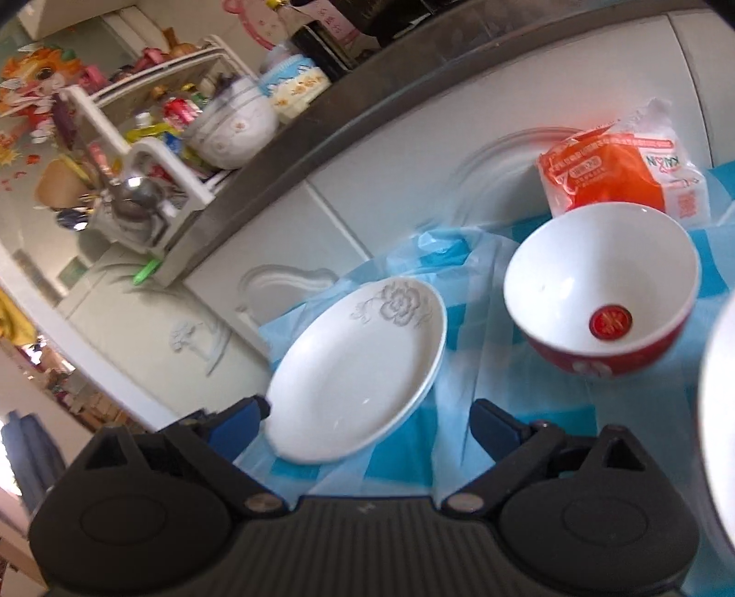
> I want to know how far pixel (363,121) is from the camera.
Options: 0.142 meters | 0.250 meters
0.250 meters
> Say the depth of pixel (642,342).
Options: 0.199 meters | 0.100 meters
0.100 meters
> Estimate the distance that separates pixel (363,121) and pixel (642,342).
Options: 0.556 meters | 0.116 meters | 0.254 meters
0.254 meters
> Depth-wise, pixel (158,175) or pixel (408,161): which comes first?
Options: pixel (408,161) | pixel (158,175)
pixel (408,161)
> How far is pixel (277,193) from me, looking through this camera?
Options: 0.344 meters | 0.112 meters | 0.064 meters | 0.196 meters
0.344 meters
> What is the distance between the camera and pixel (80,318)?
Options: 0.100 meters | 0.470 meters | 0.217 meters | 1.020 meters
0.470 meters
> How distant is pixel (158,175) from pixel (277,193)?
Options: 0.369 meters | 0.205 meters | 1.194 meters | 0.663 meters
0.205 meters
